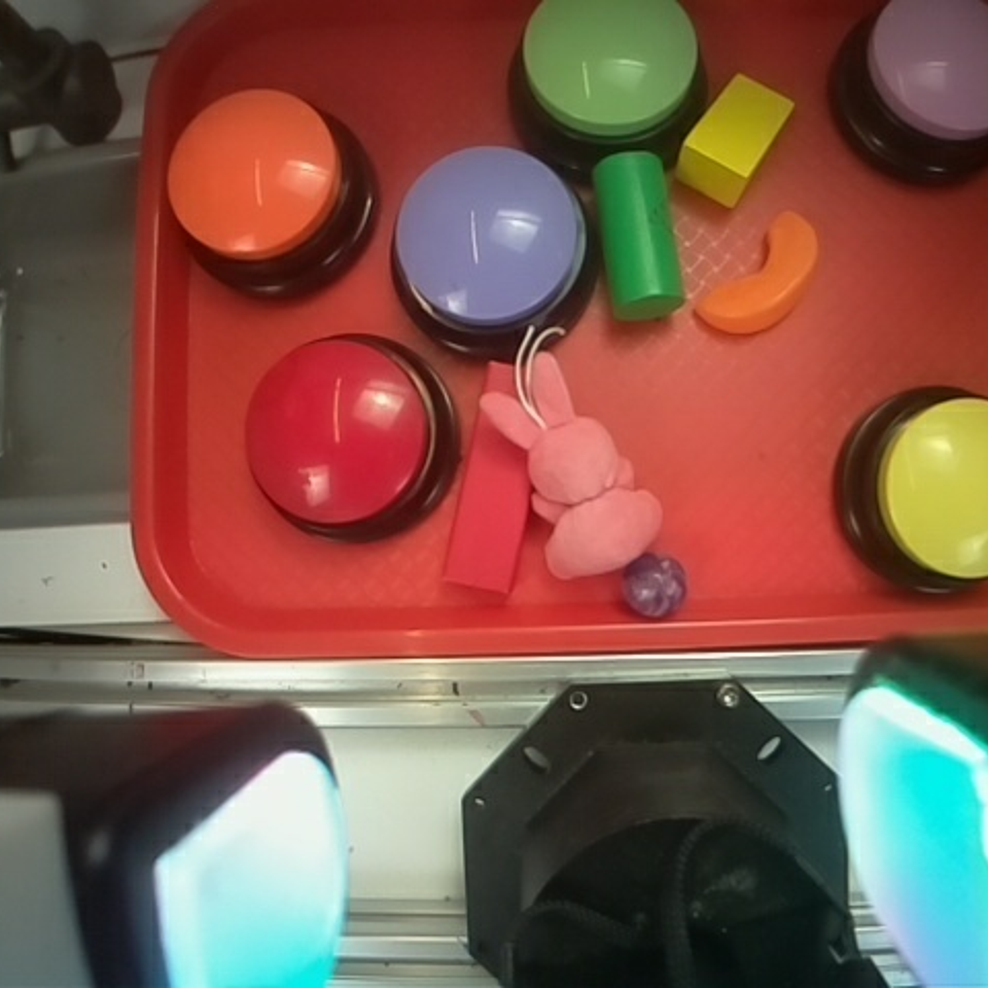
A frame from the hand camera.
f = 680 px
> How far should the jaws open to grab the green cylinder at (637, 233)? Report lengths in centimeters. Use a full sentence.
From the image, the width of the green cylinder at (637, 233) is estimated at 3.0 centimeters.
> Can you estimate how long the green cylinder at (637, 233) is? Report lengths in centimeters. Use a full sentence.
A ruler laid along the green cylinder at (637, 233) would read about 6.7 centimeters.
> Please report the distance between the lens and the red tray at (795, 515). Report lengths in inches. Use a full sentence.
Seen from the camera, the red tray at (795, 515) lies at a depth of 11.4 inches.
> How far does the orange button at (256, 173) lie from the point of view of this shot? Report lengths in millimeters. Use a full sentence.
The distance between the lens and the orange button at (256, 173) is 267 millimeters.
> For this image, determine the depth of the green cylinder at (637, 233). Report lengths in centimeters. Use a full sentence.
From the lens, the green cylinder at (637, 233) is about 26.7 centimeters away.
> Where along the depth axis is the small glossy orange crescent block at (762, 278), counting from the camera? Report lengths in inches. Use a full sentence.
Relative to the camera, the small glossy orange crescent block at (762, 278) sits at a depth of 11.1 inches.
